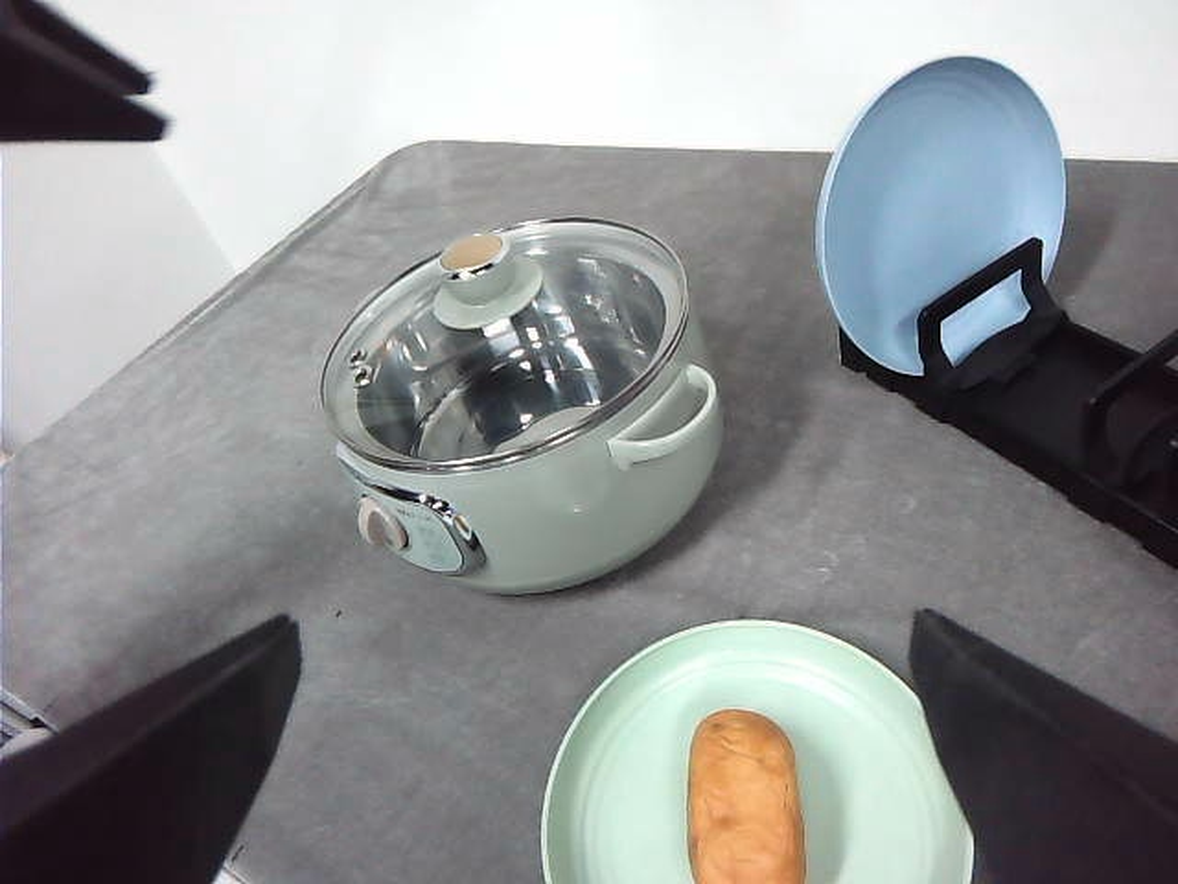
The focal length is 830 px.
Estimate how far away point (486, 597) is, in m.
0.551
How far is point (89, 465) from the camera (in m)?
0.783
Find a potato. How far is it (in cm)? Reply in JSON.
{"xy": [748, 803], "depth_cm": 37.1}
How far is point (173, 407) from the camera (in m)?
0.815
